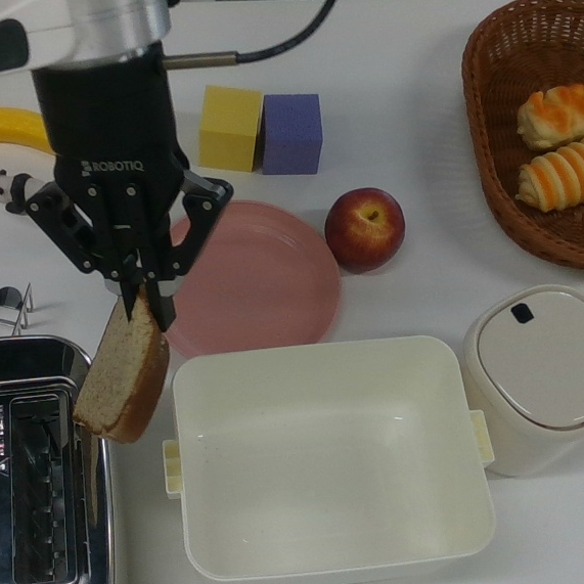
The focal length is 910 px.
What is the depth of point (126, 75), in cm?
48.0
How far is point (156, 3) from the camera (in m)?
0.476
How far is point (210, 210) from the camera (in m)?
0.522
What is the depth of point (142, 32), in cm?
47.1
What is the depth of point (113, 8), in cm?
45.7
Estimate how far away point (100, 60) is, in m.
0.480
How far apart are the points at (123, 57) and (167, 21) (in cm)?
3.2
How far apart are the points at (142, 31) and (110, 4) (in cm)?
2.3
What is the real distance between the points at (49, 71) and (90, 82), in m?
0.039
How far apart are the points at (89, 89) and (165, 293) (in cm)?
14.2
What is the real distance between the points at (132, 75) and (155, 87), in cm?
1.9
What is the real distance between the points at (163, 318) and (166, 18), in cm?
18.4
